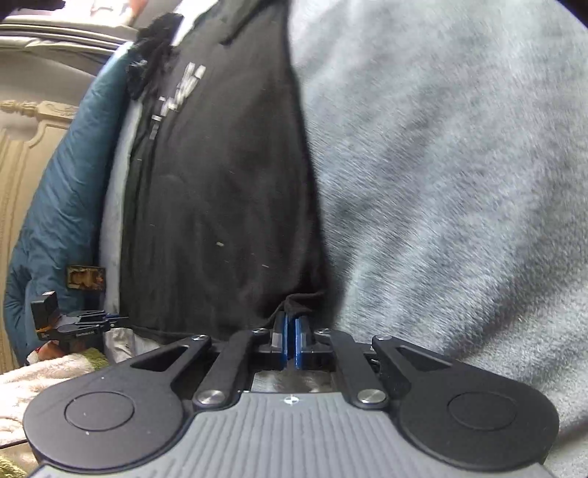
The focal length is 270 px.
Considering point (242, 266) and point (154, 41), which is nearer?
point (242, 266)

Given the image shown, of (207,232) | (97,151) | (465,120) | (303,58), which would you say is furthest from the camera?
(97,151)

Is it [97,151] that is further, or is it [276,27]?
[97,151]

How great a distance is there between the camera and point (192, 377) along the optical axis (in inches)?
2.76

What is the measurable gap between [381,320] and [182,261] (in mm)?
217

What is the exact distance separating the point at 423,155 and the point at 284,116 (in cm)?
10.9

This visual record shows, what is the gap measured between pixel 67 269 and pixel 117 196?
0.328 meters

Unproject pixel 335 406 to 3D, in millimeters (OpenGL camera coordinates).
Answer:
(10, -36, -55)

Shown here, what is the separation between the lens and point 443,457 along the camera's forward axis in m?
0.035

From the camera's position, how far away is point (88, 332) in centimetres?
37.0

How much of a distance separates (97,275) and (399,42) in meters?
0.851

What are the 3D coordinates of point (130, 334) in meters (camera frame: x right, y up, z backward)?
(-0.304, -0.156, -0.440)

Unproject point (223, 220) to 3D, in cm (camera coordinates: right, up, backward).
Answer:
(-5.6, 2.5, -22.3)

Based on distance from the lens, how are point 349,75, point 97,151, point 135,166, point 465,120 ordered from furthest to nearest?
point 97,151 > point 135,166 > point 349,75 > point 465,120

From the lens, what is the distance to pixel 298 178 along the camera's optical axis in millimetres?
166

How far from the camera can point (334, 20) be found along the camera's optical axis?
0.136m

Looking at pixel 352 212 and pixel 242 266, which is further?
pixel 242 266

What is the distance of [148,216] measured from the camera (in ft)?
1.186

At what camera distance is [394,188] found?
121mm

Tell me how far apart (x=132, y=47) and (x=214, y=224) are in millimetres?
692

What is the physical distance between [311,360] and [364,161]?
99mm

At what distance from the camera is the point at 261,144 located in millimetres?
193

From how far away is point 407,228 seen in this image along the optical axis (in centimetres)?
11.7
